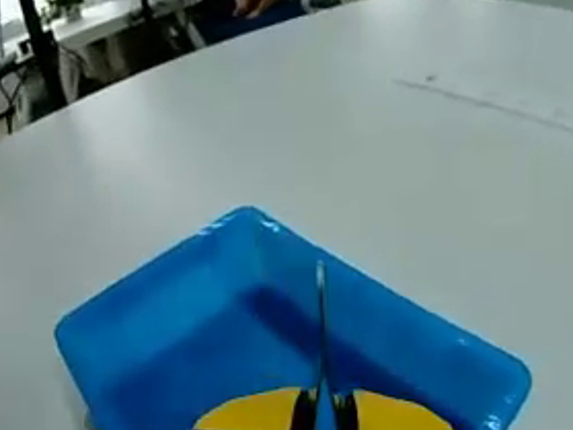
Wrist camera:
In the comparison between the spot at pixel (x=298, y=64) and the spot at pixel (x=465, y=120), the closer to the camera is the spot at pixel (x=465, y=120).
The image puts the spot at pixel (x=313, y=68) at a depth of 55.9 cm.
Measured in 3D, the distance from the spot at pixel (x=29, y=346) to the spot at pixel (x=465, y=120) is 40.1 cm.
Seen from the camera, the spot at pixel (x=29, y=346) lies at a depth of 23.8 cm.
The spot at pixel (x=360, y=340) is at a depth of 18.7 cm.
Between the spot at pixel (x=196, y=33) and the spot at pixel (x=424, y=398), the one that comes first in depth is the spot at pixel (x=424, y=398).
